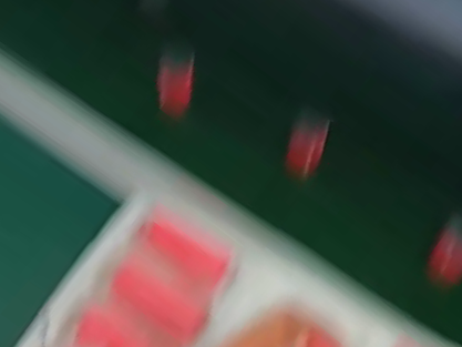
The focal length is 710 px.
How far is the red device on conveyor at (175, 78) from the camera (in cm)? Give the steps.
Opposite edges: (179, 46), (173, 118)
Actual size ~ 6.9 cm
Size in pixels = sqrt((179 - 173)**2 + (118 - 46)**2) = 72 px
Distance from the camera = focal length * actual size / size in pixels = 710 * 6.9 / 72 = 68.0 cm
